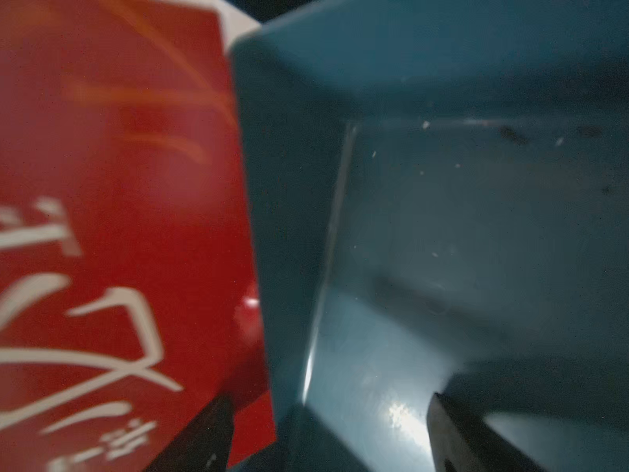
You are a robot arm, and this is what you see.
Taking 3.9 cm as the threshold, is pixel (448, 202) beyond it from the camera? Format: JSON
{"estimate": true}
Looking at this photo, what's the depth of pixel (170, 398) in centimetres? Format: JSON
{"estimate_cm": 8.3}
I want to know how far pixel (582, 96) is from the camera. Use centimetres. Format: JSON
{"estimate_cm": 5.9}
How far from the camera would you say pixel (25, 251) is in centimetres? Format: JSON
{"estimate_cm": 5.8}
